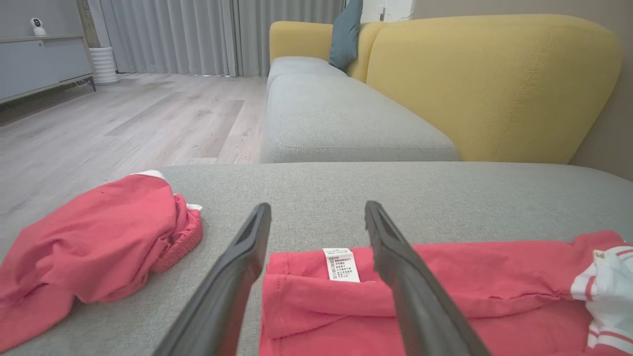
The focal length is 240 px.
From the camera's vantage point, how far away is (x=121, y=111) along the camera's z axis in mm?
1806

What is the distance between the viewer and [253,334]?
0.187 meters

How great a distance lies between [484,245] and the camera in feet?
0.837

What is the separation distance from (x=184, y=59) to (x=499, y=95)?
375.9 cm

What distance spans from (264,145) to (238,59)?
3.244 metres

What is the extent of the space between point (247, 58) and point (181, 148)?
8.434ft

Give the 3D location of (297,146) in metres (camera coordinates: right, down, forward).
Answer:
(-0.047, -0.109, 0.610)

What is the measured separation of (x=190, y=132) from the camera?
151.2cm

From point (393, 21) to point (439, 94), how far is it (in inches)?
55.39

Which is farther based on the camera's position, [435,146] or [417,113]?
[417,113]

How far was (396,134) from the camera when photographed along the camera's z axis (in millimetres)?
673

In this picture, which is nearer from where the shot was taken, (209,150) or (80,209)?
(80,209)

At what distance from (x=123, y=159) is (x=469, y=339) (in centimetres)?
150.5

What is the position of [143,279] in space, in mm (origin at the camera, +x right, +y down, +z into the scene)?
(-154, 80, 210)

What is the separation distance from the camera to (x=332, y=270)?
215 millimetres

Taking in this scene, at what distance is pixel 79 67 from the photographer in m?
2.069

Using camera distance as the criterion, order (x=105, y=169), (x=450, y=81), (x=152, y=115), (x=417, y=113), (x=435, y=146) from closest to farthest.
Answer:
(x=435, y=146)
(x=450, y=81)
(x=417, y=113)
(x=105, y=169)
(x=152, y=115)

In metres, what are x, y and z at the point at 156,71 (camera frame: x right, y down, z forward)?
(-2.196, -1.611, 3.219)

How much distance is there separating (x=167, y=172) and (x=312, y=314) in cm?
36.3

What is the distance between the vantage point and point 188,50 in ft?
10.314

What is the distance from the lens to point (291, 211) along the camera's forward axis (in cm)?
31.1

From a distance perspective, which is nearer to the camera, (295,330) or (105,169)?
(295,330)

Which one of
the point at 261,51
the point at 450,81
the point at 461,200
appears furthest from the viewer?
the point at 261,51
